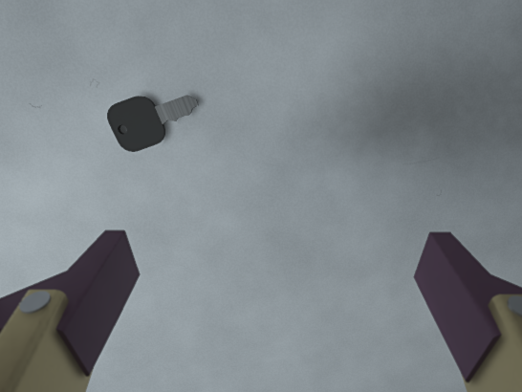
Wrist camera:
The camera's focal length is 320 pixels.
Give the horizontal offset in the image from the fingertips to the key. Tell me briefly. About 5.8 cm left.
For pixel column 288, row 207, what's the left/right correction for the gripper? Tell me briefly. My estimate is 0.7 cm right.
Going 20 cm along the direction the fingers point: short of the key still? No
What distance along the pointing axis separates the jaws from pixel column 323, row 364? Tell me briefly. Still 4.9 cm.
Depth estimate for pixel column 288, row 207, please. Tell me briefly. About 16.2 cm from the camera.
